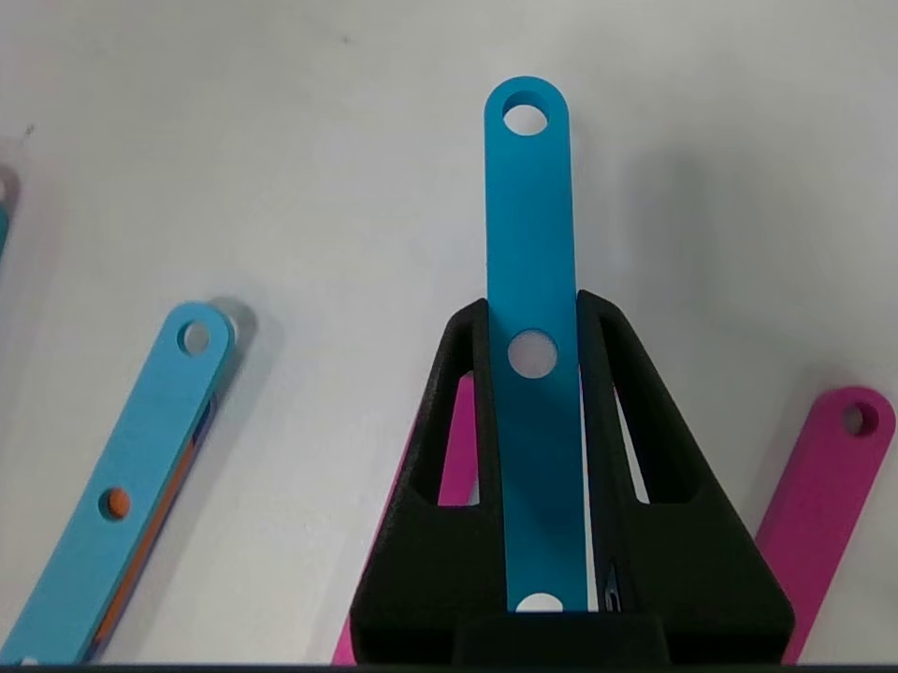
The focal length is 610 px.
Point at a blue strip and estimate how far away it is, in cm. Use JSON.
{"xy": [532, 308], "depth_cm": 12.7}
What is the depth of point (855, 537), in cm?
15.5
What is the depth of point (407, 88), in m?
0.179
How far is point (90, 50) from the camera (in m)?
0.191
